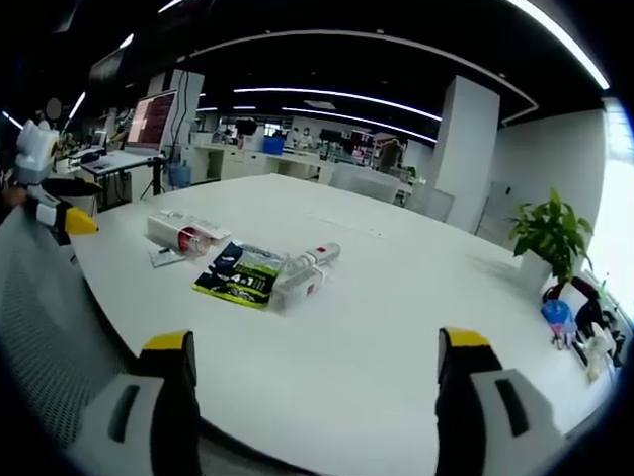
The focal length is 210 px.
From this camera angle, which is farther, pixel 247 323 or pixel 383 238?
pixel 383 238

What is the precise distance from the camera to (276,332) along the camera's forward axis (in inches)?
8.96

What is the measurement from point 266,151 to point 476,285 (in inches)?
118.02

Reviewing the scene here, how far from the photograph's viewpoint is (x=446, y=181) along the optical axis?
2.219 meters

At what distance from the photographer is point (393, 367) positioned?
20.4 cm

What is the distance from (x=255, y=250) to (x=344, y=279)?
0.170 m

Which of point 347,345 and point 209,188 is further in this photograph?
point 209,188

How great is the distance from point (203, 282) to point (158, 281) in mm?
74

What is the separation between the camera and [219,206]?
57.3cm

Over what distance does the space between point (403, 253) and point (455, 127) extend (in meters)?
2.440

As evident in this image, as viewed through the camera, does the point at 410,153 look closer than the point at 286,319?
No

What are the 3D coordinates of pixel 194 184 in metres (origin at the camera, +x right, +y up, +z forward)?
(-2.160, 0.943, 3.246)

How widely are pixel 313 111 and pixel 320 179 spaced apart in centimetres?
368.8

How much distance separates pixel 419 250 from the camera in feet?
1.830

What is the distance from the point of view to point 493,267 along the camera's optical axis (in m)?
0.563

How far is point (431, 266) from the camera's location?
473 mm

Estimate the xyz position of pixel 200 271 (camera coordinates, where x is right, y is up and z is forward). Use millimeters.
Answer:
(-182, -53, 293)

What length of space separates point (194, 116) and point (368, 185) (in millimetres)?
4632

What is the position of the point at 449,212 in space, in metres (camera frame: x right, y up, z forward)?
(1.189, 0.232, 1.642)

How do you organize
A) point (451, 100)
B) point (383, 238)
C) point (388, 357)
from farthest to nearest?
1. point (451, 100)
2. point (383, 238)
3. point (388, 357)

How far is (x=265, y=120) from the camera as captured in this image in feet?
16.657

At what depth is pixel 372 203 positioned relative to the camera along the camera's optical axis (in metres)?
1.010

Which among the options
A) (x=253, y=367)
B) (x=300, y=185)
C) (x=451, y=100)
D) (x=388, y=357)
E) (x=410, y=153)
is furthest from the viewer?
(x=410, y=153)
